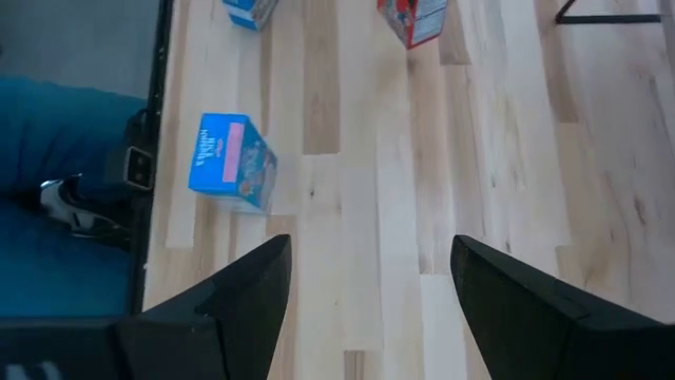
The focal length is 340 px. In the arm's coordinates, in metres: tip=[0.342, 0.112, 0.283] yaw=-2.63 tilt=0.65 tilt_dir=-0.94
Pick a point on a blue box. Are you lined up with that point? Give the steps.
Blue box: pixel (254, 21)
Where the gripper would land if lowered vertically: (373, 281)
Error right in the picture: about -0.150 m
Error up in the picture: about 0.329 m
Picture right, in the arm's axes = (cos(yaw), sin(yaw)) = (cos(-2.63), sin(-2.63)) = (-0.872, -0.490)
Picture up, in the arm's axes = (-sin(yaw), cos(yaw)) = (0.490, -0.872)
Move = error right * picture right + error up * picture up = -0.150 * (-0.872, -0.490) + 0.329 * (0.490, -0.872) = (0.292, -0.213) m
Goal = tip + move = (0.342, 0.112) + (0.292, -0.213) = (0.634, -0.101) m
Distance to move = sqrt(0.292^2 + (-0.213)^2) = 0.361 m
Lined up (within 0.02 m)? 0.361 >= 0.02, so no
